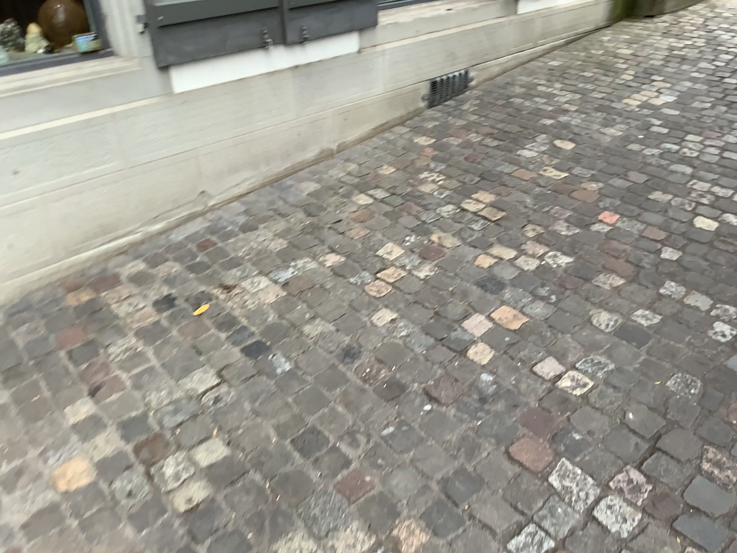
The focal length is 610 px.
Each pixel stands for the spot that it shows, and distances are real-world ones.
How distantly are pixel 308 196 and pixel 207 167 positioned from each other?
1.56 feet

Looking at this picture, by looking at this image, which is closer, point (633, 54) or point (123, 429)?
point (123, 429)

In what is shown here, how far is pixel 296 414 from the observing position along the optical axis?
5.77 feet

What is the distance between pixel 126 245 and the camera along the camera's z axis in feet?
8.43

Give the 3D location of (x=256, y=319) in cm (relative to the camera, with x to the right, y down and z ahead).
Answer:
(-37, 15, 213)

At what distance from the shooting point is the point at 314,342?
6.60 feet

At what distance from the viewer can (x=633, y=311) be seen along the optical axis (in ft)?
6.76

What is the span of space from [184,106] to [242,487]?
1.65 meters

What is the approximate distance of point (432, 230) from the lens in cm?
255

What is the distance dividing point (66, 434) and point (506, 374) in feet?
4.26

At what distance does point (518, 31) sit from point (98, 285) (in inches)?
123

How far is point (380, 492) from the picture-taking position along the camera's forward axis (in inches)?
60.2

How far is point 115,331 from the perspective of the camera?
6.95 feet

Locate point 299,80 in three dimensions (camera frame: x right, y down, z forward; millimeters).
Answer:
(-302, -942, 2926)

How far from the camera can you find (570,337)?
1970mm

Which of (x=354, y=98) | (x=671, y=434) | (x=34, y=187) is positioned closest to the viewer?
(x=671, y=434)

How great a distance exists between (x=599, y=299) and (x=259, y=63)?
1751 millimetres

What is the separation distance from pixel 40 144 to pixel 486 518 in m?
1.94

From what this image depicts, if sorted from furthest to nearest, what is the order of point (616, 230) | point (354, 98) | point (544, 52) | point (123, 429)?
1. point (544, 52)
2. point (354, 98)
3. point (616, 230)
4. point (123, 429)

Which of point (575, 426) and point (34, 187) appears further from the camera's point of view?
point (34, 187)

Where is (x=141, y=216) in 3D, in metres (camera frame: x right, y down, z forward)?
(-0.94, -0.26, 2.58)

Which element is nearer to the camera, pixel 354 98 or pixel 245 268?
pixel 245 268

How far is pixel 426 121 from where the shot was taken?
356 centimetres
